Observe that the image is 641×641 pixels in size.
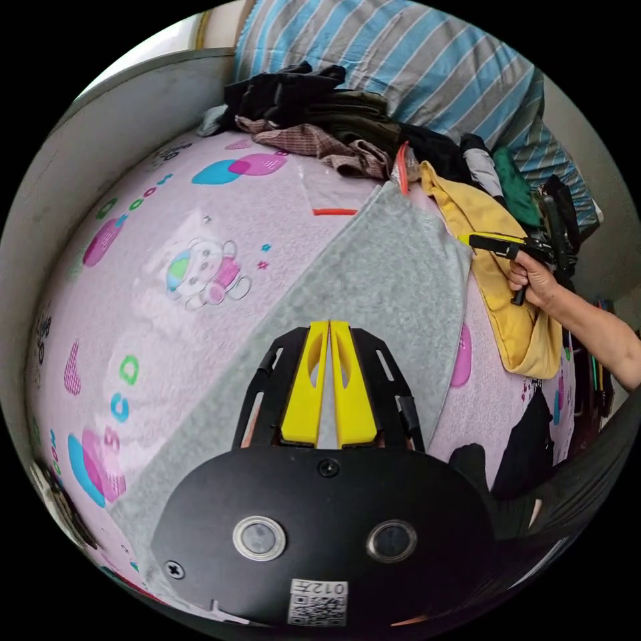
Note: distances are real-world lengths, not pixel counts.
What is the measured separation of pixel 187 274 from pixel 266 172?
0.36 meters

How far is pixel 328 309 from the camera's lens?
1.019 ft

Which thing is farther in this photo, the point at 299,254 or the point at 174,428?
the point at 299,254

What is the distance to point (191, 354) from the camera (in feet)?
0.88

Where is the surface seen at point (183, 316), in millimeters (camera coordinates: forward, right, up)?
(279, -249, 18)

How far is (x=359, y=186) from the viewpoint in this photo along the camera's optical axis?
442mm

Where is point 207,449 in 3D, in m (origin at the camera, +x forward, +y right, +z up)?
(0.224, -0.181, -0.194)

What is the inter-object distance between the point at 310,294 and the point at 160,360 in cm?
29.5

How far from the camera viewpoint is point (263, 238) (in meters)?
0.34

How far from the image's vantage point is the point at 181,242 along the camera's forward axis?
1.028ft

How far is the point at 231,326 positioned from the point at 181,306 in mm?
110

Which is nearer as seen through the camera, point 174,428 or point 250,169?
point 174,428

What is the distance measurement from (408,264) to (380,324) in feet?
0.52

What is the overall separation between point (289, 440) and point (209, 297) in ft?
1.04

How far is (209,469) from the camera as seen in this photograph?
43 mm

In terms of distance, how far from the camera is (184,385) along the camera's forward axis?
251 mm

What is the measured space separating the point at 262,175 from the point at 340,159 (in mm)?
224

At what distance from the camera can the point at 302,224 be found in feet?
1.22

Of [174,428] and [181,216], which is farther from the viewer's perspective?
[181,216]

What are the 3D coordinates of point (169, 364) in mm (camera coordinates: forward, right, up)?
(254, -264, -66)

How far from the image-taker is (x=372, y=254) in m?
0.36
